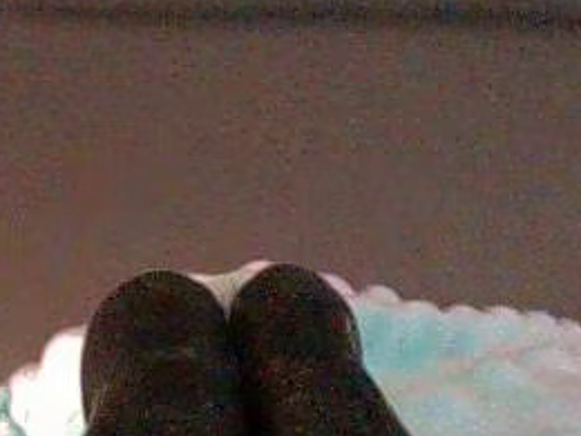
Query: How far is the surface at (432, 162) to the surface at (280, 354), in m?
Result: Looks like 0.439 m.
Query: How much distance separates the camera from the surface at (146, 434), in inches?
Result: Somewhere near 2.6 in.
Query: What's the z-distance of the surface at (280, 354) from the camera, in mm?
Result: The depth is 81 mm.
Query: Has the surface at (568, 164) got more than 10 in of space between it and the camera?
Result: yes
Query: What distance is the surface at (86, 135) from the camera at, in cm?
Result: Looks like 50.9 cm.
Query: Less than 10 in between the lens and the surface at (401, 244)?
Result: no
